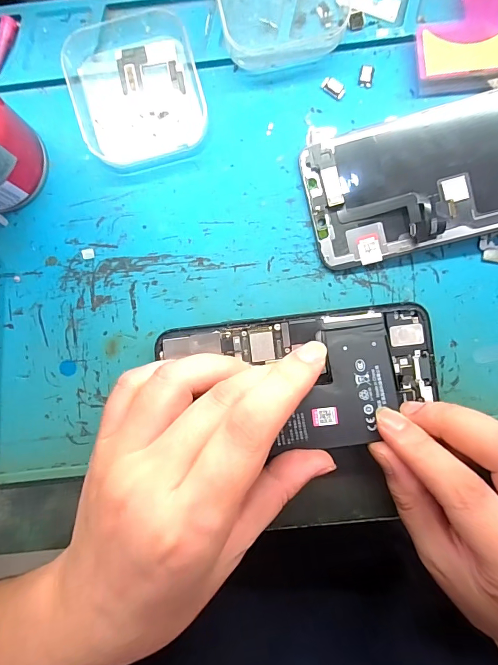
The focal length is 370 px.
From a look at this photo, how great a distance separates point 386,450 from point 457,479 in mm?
32

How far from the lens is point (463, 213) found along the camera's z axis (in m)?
0.188

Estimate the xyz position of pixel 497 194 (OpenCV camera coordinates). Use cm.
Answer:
(12.4, -6.9, 18.7)

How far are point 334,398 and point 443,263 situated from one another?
0.305ft

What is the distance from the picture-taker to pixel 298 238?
199 millimetres

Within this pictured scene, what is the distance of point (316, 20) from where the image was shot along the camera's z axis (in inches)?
7.77

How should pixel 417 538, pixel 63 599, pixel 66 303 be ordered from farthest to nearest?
pixel 66 303, pixel 417 538, pixel 63 599

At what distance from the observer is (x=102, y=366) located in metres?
0.200

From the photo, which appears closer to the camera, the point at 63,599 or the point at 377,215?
the point at 63,599

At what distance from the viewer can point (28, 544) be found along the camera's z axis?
20.3 centimetres

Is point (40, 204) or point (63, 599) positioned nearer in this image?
point (63, 599)

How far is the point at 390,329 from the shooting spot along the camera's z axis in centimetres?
19.4

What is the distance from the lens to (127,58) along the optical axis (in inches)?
7.55

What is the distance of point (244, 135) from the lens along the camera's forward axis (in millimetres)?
199

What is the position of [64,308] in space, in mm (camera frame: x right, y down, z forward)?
(-99, -13, 200)

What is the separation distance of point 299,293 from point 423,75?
0.412 feet

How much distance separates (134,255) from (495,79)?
8.19 inches

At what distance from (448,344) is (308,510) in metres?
0.117

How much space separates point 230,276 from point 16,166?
0.373ft

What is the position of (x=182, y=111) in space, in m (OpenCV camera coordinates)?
(-0.035, -0.115, 0.195)

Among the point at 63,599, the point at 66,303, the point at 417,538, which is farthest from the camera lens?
the point at 66,303

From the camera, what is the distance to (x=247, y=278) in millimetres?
200
